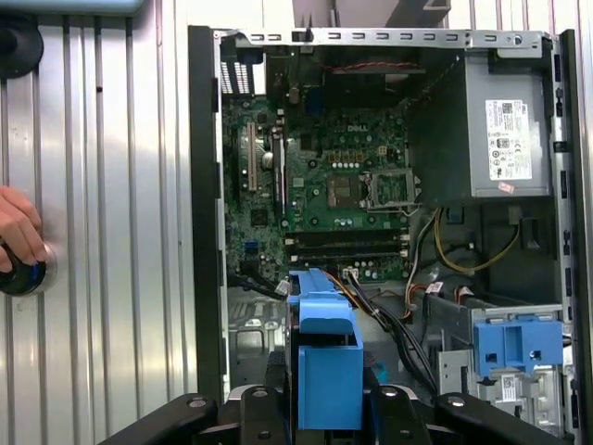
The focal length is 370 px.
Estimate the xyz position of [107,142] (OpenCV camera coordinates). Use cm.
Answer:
(-24.6, -11.1, 48.2)

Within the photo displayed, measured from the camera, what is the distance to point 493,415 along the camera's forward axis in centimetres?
10.1

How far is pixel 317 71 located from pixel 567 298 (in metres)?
0.330

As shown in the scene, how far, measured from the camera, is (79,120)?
480 millimetres

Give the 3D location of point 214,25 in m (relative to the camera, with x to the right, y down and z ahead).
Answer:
(-0.108, -0.273, 0.496)

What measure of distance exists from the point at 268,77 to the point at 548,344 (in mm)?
394

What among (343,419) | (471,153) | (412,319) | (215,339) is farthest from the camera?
(412,319)

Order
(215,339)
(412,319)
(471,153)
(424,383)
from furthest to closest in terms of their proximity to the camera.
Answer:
(412,319), (424,383), (471,153), (215,339)

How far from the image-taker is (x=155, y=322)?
1.571ft

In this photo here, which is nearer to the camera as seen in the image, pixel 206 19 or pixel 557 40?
pixel 557 40

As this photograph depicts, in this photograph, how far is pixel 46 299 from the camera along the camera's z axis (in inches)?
18.44

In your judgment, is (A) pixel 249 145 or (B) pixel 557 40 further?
(A) pixel 249 145

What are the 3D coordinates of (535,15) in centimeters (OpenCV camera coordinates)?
(35.0, -30.8, 52.9)

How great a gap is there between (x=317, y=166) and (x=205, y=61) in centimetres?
20.6

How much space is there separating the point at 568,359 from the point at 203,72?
0.424 meters

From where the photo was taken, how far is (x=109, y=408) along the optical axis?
0.472m

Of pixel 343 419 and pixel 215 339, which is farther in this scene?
pixel 215 339

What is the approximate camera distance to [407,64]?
34.0 cm

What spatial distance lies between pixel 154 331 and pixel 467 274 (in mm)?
402

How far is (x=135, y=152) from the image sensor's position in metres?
0.484

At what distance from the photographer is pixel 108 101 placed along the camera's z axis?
19.03 inches

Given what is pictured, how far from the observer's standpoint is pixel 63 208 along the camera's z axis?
47.5cm

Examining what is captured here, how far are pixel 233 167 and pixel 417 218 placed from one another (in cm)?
25.3
